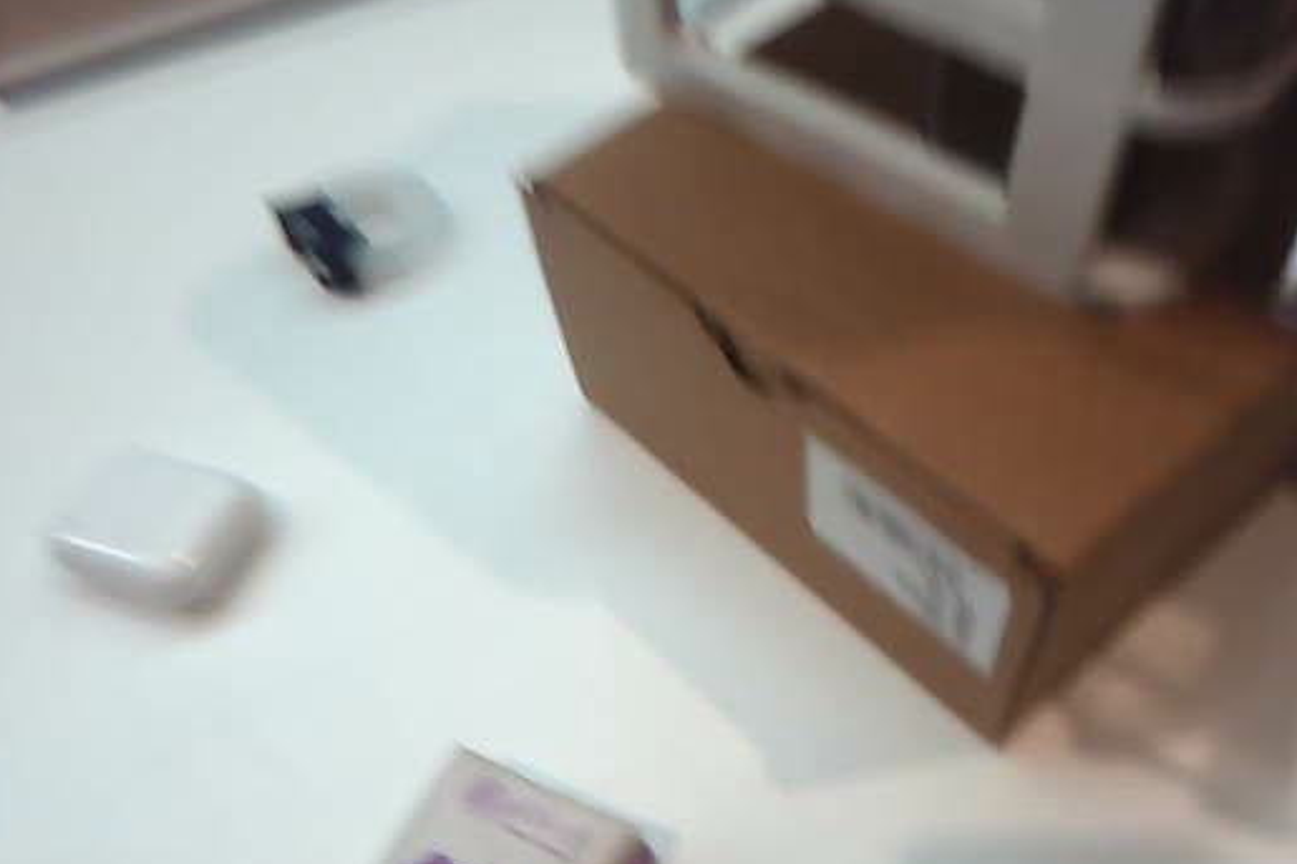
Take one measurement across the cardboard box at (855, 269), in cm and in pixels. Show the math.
Actual size ≈ 18.1 cm
Edge pixels: (660, 103), (1197, 561)
Apparent size = √((1197 - 660)² + (561 - 103)²) = 706 px
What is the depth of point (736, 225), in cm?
27.0
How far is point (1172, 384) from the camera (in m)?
0.236
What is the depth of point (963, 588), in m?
0.247
